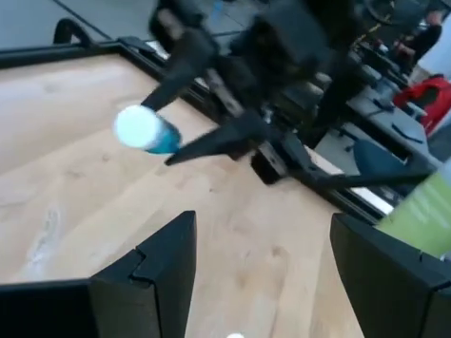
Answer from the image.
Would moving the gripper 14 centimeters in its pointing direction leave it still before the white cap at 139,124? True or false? false
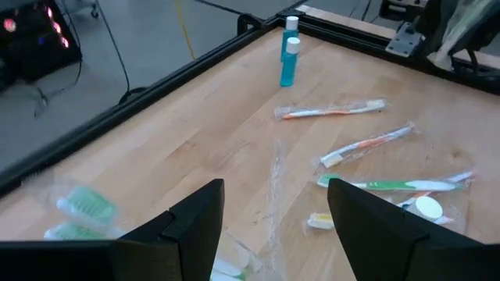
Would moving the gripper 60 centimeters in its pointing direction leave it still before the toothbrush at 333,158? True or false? false
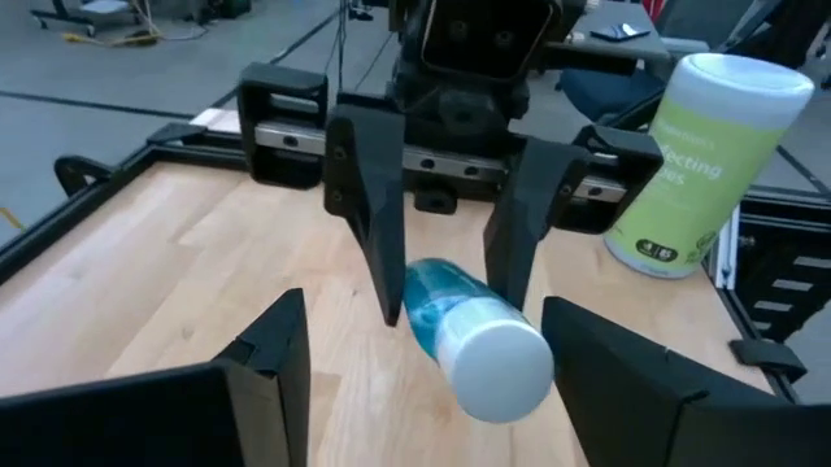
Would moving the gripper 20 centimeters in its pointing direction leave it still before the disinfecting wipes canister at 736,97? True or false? true
